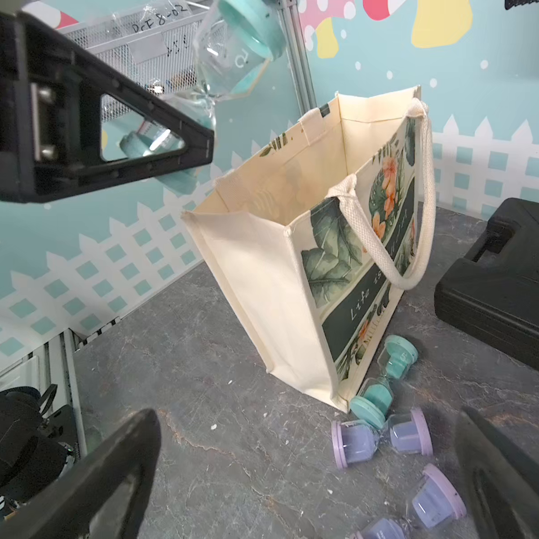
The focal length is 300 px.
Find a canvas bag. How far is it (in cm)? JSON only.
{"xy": [304, 223], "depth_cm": 23.7}
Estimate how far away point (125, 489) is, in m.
0.083
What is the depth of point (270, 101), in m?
0.755
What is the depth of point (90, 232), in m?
0.606
